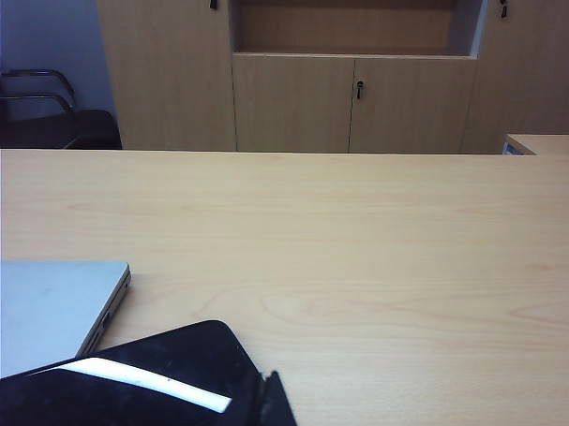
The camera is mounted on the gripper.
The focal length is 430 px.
**Question:** If the gripper needs to reach the silver laptop at pixel x=59, y=304, does it go left or right from the camera's viewpoint?
**Answer:** Left

**Question:** Moving the phone at pixel x=153, y=390 only sideways to close the gap with the silver laptop at pixel x=59, y=304, does it go left or right?
**Answer:** Left

**Question:** Suppose someone pokes the phone at pixel x=153, y=390 so it slides left in the picture; does it go away from the centre or toward the centre of the frame?
**Answer:** Away from the centre

